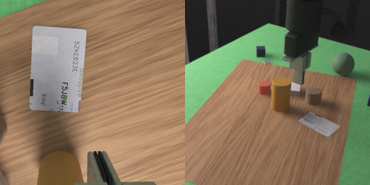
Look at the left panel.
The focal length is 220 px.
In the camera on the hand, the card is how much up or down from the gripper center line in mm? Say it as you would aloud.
up by fifty-three millimetres
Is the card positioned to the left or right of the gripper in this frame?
left
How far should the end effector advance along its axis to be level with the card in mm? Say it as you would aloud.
one hundred two millimetres
